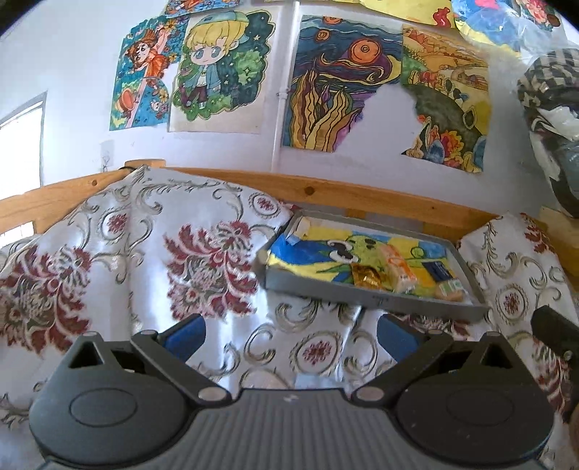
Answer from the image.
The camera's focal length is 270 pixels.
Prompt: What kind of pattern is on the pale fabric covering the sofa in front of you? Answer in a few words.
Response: Dark red flowers and swirls

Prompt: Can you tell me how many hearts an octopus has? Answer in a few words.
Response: Three hearts

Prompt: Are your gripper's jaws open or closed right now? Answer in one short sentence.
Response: My gripper's jaws are open.

Prompt: Distance from camera: which is greater, the biscuit pack near (451,290) or the dark blue pack near (439,270)?
Response: dark blue pack

Prompt: What's the camera's distance to the floral cloth near (203,260) in inches? Leave out the unit.
Response: 15.3

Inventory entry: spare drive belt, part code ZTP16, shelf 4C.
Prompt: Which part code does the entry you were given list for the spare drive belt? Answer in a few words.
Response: ZTP16

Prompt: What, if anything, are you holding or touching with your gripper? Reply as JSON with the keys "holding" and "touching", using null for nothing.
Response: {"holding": null, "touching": null}

Prompt: i need the depth for the grey tray near (373,297)
Use inches. Leave out the unit.
Response: 14.3

